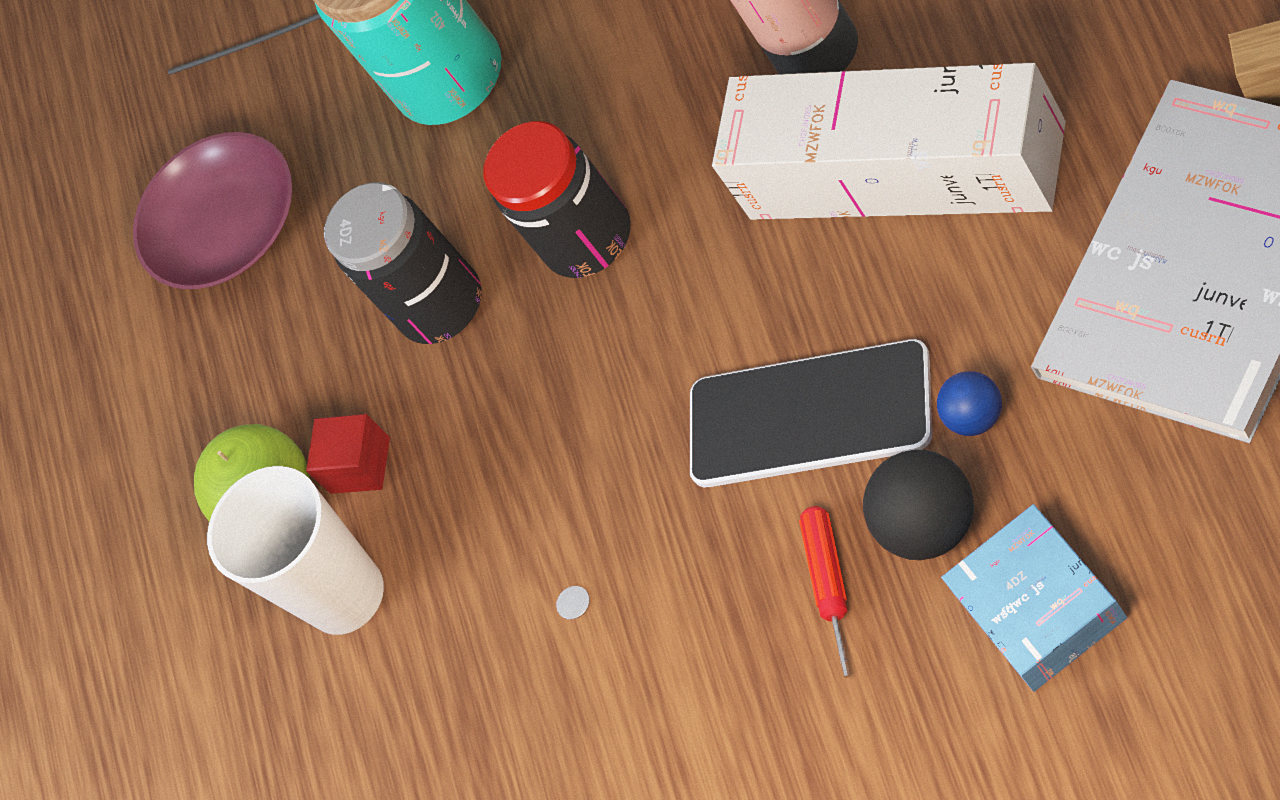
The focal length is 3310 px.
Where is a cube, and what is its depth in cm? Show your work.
Location: (348, 453)
Endpoints: (342, 492), (353, 415)
Span in pixels = sqrt((353 - 342)**2 + (492 - 415)**2) = 78 px
Actual span ~ 5.3 cm
Distance from the camera = focal length * actual span / span in pixels = 3310 * 5.3 / 78 = 224.9 cm
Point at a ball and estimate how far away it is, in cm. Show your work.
Location: (969, 403)
Endpoints: (937, 403), (1001, 403)
Span in pixels = 1001 - 937 = 64 px
Actual span ~ 3.9 cm
Distance from the camera = focal length * actual span / span in pixels = 3310 * 3.9 / 64 = 201.7 cm
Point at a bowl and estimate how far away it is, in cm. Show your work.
Location: (212, 210)
Endpoints: (147, 270), (278, 151)
Span in pixels = sqrt((278 - 147)**2 + (270 - 151)**2) = 177 px
Actual span ~ 12.4 cm
Distance from the camera = focal length * actual span / span in pixels = 3310 * 12.4 / 177 = 231.9 cm
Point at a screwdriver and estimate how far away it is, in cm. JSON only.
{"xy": [825, 572], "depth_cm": 201.4}
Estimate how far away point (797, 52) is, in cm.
216.6
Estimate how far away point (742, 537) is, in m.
2.07
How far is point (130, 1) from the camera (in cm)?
247.5
